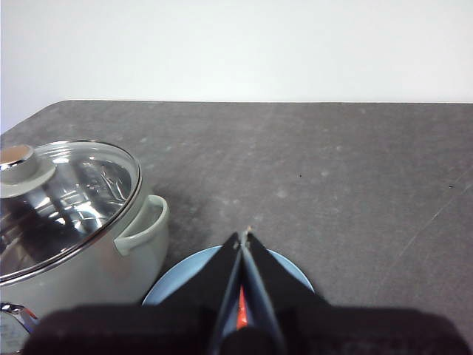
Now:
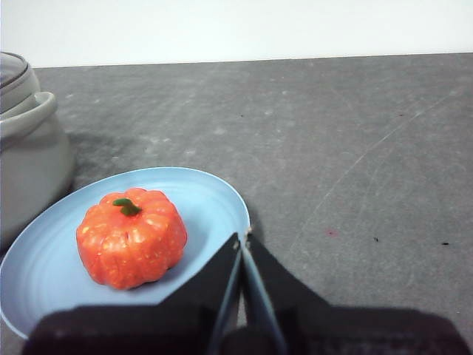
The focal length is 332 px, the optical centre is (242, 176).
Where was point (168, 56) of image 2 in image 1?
[225, 95]
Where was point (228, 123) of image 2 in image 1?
[289, 185]
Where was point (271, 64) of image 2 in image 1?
[324, 108]
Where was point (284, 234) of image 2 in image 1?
hidden
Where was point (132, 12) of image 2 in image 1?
[195, 57]
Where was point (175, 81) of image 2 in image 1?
[235, 127]
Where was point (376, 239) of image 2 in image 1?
hidden
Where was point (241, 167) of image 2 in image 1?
[305, 240]
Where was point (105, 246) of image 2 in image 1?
hidden
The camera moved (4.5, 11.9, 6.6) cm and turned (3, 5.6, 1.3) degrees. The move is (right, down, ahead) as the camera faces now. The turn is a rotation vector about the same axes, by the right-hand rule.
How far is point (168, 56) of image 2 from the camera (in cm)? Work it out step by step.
In image 1: (225, 95)
Lens distortion: small
Corrected for the turn = (225, 95) rotated by (-3, -5.6, -1.3) degrees = (191, 113)
Disparity in y = 113 - 56 = 57 px
Pixels from centre = 113 - 176 = -63 px
Depth = (focal length * move down - pixels from centre * move ahead) / disparity = (332 * 11.9 - (-63) * 6.6) / 57 = (3950.8 - (-415.8)) / 57 = 4366.6 / 57 = 76.6 cm
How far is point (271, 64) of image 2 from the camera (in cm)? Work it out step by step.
In image 1: (324, 108)
Lens distortion: small
Corrected for the turn = (324, 108) rotated by (-3, -5.6, -1.3) degrees = (288, 126)
Disparity in y = 126 - 64 = 62 px
Pixels from centre = 126 - 176 = -50 px
Depth = (focal length * move down - pixels from centre * move ahead) / disparity = (332 * 11.9 - (-50) * 6.6) / 62 = (3950.8 - (-330)) / 62 = 4280.8 / 62 = 69.0 cm
